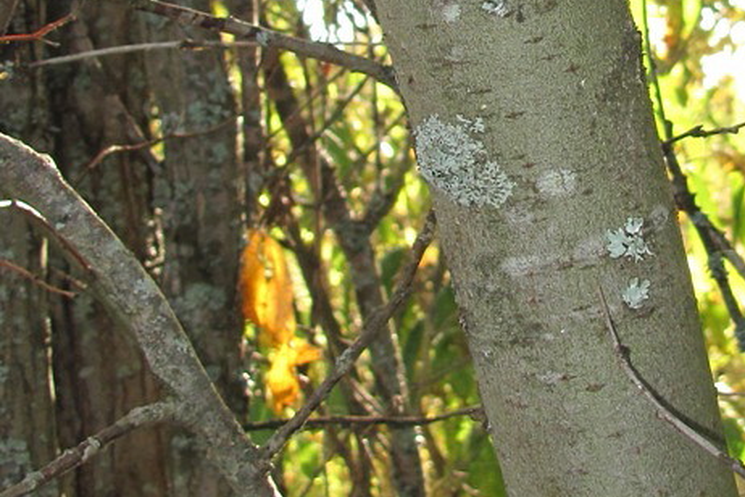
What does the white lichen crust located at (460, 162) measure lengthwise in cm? around 4.2 cm
